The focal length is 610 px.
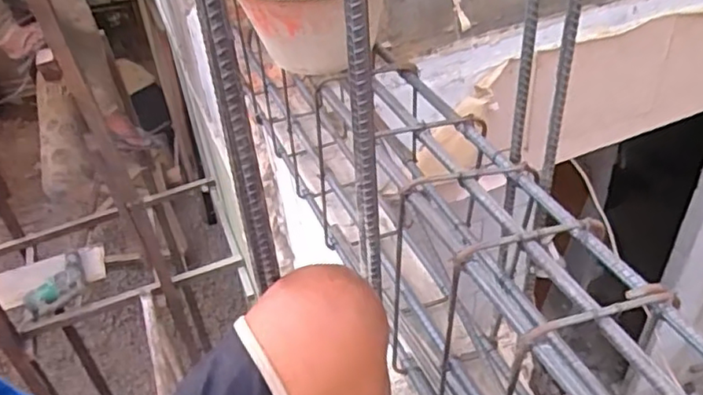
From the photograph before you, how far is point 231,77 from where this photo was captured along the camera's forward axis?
417 millimetres

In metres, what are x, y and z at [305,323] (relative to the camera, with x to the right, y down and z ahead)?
(-0.036, 0.098, 0.495)

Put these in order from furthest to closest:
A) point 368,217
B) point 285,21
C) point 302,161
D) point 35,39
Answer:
point 35,39 > point 302,161 > point 285,21 > point 368,217

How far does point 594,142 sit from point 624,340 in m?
1.61

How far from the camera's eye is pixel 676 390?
45.4cm

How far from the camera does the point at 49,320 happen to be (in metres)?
2.52

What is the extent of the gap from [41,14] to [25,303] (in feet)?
4.02

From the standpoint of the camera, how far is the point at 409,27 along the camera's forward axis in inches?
60.44

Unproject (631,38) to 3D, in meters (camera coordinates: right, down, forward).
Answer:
(0.821, -0.468, 1.761)

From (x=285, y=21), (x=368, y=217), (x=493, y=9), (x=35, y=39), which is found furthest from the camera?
(x=35, y=39)

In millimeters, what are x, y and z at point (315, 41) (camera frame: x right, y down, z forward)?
(-46, -201, 775)

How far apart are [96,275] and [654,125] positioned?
2.23 meters

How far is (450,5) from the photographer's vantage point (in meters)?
1.50

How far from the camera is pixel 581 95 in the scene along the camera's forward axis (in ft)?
6.05

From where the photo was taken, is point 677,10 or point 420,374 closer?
point 420,374

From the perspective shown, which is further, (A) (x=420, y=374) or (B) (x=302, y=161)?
(B) (x=302, y=161)

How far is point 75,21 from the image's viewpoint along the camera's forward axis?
6.710ft

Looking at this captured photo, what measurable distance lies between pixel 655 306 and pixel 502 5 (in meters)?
1.15

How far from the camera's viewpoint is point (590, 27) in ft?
5.47

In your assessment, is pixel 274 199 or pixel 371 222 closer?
pixel 371 222

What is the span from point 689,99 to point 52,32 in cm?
205.9

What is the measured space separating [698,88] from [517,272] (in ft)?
5.37

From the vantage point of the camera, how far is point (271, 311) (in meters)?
0.51
